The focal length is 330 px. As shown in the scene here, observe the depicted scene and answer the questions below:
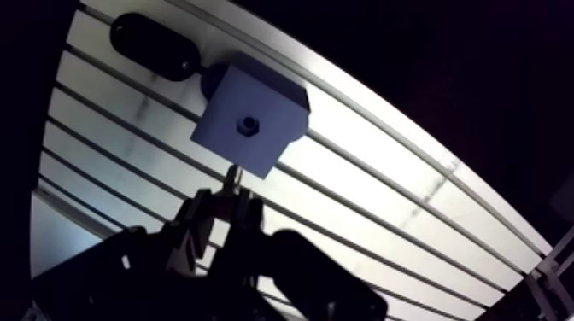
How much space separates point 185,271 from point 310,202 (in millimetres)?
269

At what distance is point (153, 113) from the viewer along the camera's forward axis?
333mm

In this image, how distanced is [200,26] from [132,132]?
0.474 feet

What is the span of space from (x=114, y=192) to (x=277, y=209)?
0.704 feet

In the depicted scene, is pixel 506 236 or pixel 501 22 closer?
pixel 501 22

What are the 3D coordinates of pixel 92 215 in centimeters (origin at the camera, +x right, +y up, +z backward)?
(-27.2, -6.6, -40.6)

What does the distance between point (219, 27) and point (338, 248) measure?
305 mm

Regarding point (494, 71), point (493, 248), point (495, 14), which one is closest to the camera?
point (495, 14)

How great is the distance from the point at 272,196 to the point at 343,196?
0.084 meters

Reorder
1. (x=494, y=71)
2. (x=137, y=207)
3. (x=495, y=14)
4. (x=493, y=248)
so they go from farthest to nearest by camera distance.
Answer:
1. (x=493, y=248)
2. (x=137, y=207)
3. (x=494, y=71)
4. (x=495, y=14)

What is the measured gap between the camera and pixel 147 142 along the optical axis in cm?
35.0

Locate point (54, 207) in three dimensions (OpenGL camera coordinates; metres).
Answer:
(-0.333, -0.055, -0.388)

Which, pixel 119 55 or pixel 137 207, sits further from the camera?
pixel 137 207

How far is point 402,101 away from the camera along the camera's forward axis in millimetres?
324

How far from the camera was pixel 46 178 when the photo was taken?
38.1 centimetres

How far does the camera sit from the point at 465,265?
440 mm

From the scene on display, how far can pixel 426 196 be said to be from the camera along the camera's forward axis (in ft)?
1.240

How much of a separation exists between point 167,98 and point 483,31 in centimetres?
35.1

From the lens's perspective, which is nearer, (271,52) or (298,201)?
(271,52)

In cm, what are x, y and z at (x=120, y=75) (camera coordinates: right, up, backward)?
(-17.8, 10.3, -31.6)

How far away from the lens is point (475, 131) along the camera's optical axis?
336mm

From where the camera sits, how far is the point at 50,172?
373 mm

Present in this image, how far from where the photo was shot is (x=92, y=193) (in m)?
0.386
